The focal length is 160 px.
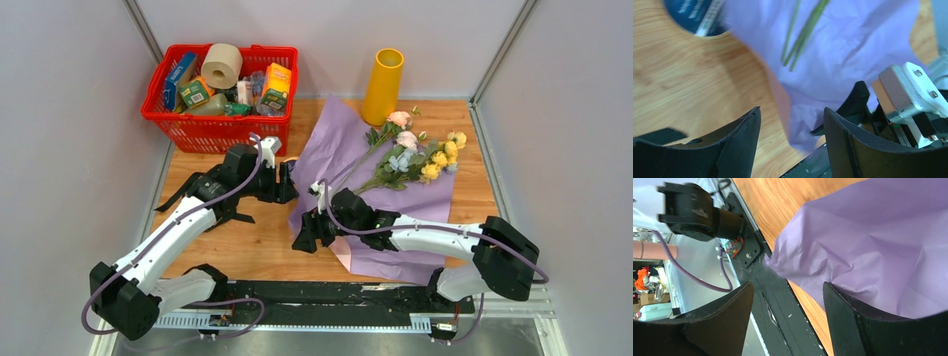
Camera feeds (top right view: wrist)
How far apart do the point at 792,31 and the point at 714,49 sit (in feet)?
0.492

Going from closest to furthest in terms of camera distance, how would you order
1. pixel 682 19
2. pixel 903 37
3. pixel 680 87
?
pixel 682 19 < pixel 680 87 < pixel 903 37

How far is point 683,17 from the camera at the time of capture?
8.65 inches

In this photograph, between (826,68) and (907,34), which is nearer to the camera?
(826,68)

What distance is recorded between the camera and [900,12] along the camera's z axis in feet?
1.429

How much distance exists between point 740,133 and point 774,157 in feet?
0.895

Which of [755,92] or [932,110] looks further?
[755,92]

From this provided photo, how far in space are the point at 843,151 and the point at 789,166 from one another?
29.7 centimetres

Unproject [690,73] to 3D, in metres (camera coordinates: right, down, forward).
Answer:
(-0.159, -0.025, 0.262)

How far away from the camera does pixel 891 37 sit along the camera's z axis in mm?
443

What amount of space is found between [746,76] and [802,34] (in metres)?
0.145

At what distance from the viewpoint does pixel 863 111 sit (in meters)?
0.210

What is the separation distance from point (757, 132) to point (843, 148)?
70 millimetres

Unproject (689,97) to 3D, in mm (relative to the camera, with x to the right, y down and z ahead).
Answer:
(-162, 14, 264)

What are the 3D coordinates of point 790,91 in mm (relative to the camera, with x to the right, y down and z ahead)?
(0, 5, 334)

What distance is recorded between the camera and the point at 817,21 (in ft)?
1.151

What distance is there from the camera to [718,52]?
0.909 ft

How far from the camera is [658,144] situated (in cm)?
24.9

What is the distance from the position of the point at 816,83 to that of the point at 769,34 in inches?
5.71

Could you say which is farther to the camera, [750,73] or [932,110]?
[750,73]

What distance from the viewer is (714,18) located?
0.235 meters

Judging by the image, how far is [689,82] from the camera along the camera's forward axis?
10.32 inches

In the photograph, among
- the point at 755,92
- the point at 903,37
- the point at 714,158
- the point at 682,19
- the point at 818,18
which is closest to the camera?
the point at 714,158
